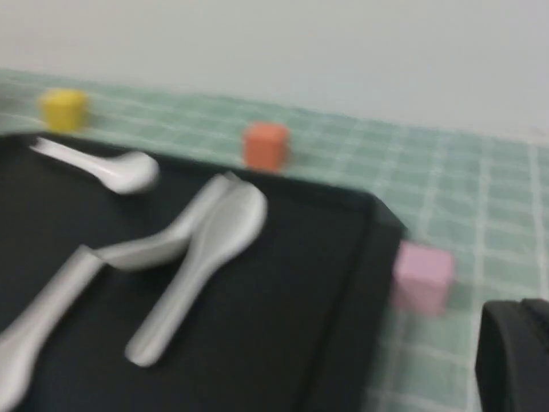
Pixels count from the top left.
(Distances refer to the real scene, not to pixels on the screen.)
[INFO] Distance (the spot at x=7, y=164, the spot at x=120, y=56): 214 mm
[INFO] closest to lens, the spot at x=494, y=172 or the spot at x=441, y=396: the spot at x=441, y=396
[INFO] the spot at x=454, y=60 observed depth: 509 mm
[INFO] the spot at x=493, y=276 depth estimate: 362 mm
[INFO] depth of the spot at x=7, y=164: 480 mm
